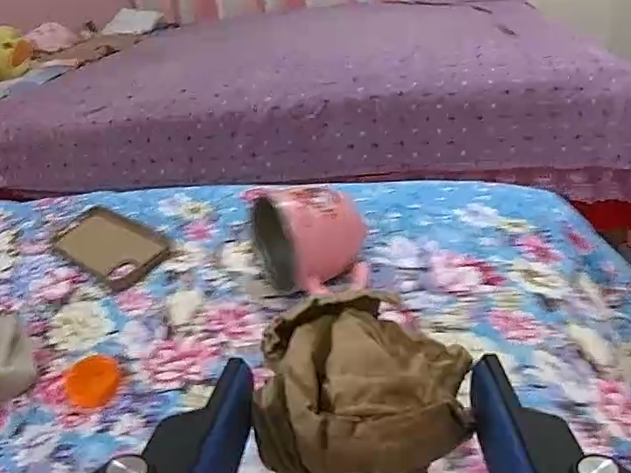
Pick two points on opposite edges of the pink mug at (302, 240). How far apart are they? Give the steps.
True size ≈ 9.0 cm
Opposite edges: (255, 245), (366, 235)
Apparent size = √((366 - 255)² + (245 - 235)²) = 111 px
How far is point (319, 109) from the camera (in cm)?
103.6
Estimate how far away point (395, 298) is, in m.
0.385
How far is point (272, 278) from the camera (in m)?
0.409
